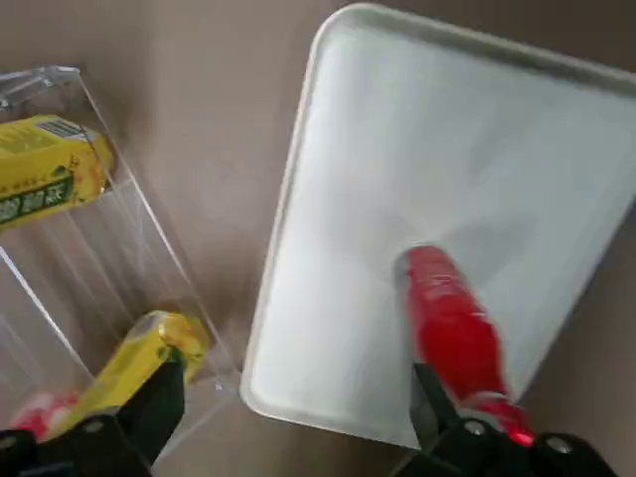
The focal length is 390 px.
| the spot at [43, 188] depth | 9.7 in. |
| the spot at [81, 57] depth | 11.6 in. |
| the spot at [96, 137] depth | 11.9 in. |
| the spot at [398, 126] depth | 11.8 in. |
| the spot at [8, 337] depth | 15.4 in. |
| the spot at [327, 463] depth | 17.1 in. |
